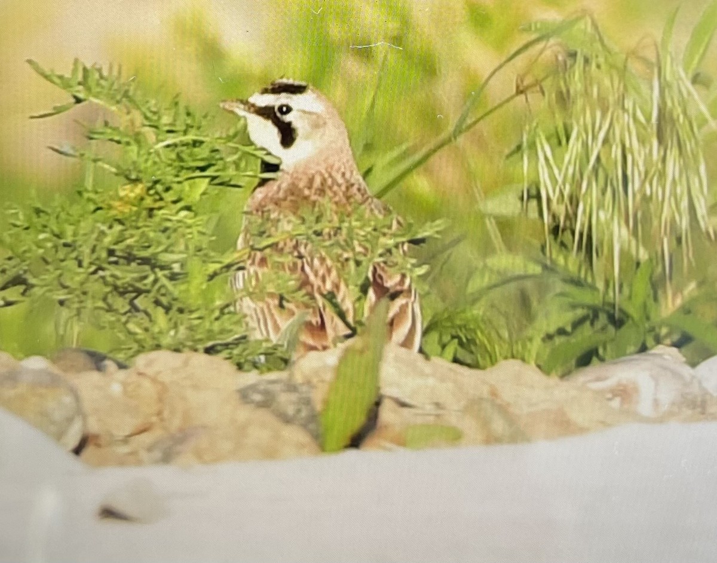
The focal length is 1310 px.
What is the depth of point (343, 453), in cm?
37.5
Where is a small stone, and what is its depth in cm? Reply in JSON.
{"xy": [284, 401], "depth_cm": 37.4}
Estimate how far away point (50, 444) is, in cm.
36.6
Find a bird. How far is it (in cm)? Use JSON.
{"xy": [284, 198], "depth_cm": 37.4}
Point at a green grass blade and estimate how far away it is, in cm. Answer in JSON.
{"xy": [355, 383], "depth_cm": 37.6}
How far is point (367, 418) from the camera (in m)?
0.376
